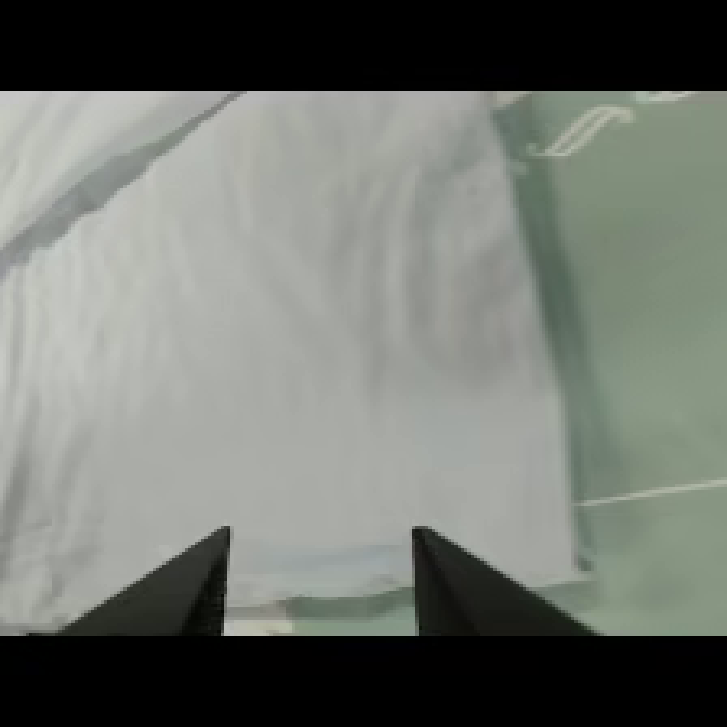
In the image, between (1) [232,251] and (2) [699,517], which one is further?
(1) [232,251]

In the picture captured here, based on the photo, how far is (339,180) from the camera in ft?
0.987

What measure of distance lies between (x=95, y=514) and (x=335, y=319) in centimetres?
22.6

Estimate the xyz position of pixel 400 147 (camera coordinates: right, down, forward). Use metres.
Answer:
(0.032, -0.096, 0.279)

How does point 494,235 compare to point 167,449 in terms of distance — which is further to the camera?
point 167,449

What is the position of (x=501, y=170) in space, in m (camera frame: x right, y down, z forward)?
(0.064, -0.080, 0.255)

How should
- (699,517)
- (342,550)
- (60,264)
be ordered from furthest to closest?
(60,264) > (342,550) > (699,517)

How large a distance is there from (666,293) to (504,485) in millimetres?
86

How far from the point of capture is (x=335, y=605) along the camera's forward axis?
33.6 centimetres

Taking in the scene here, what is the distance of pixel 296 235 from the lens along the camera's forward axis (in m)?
0.319

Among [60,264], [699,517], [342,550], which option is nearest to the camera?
[699,517]

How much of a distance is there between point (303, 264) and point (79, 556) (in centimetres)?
26.3

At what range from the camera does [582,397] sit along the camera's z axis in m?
0.248

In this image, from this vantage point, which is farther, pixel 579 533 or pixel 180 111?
pixel 180 111

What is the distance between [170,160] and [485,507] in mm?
225

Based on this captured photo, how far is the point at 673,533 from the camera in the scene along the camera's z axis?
236 millimetres

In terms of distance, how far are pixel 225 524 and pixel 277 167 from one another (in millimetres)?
175

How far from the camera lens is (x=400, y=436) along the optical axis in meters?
0.299

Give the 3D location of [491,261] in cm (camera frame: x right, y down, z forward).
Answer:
(6.2, -5.0, 26.3)

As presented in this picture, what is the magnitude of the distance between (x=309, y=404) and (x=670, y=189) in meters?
0.164

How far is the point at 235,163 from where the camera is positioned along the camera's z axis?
0.337 m

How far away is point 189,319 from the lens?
1.220 feet

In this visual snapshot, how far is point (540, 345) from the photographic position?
25.5 centimetres
